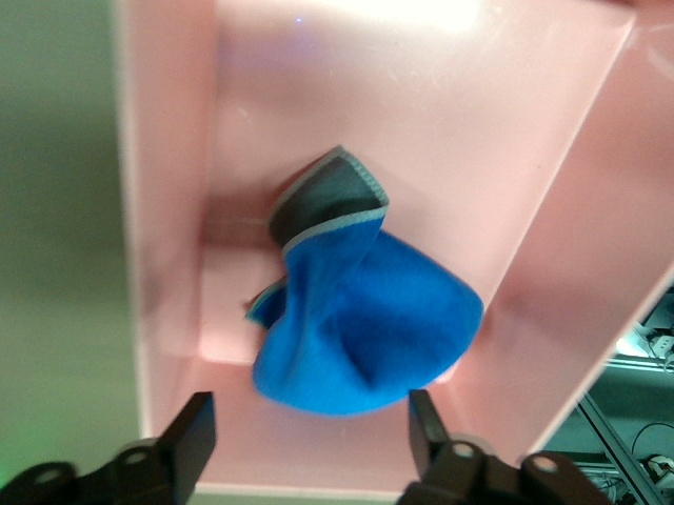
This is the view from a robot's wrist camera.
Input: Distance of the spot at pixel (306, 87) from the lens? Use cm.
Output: Around 22.5 cm
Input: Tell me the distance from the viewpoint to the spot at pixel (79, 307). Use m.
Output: Around 0.297 m
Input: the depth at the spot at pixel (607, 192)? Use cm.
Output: Around 22.3 cm
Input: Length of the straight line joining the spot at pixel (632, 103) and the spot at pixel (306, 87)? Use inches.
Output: Around 6.8 in
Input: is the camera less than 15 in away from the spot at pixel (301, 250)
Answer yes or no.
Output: Yes
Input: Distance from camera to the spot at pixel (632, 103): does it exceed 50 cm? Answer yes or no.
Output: No
